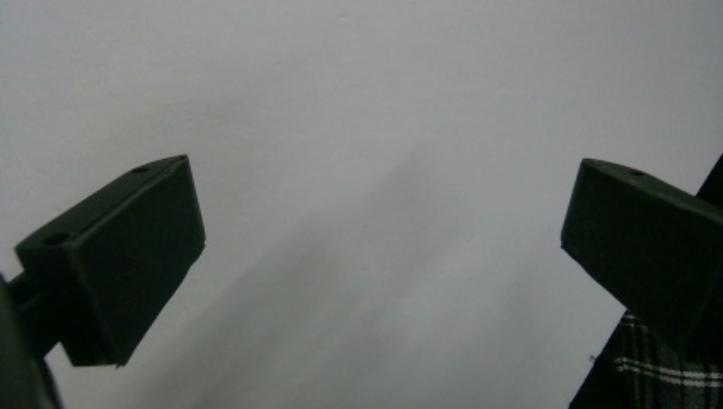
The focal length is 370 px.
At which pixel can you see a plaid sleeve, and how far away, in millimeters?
[662, 365], 190 millimeters

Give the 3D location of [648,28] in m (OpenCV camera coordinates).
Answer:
(0.173, -0.105, 0.219)

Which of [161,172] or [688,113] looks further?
[688,113]

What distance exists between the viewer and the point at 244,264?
0.132 m

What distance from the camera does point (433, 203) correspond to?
0.508 feet

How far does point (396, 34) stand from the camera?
0.185 m

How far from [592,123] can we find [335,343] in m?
0.166

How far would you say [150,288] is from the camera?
6.9 centimetres

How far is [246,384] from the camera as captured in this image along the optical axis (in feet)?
0.389

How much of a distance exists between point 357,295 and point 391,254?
21mm

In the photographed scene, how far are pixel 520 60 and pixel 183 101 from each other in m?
0.166

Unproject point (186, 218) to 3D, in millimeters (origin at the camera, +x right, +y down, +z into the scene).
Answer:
(-38, 3, 80)

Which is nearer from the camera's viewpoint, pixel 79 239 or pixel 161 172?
pixel 79 239

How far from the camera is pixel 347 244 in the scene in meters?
0.142

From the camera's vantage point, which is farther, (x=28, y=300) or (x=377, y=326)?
(x=377, y=326)

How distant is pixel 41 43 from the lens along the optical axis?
150 mm

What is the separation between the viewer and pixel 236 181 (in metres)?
0.144

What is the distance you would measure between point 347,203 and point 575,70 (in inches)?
5.87
